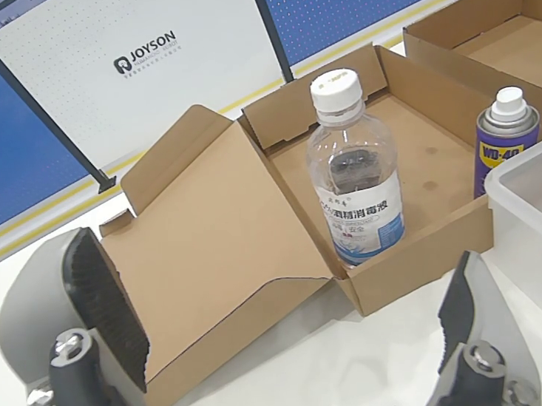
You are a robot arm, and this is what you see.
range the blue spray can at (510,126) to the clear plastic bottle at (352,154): 13 cm
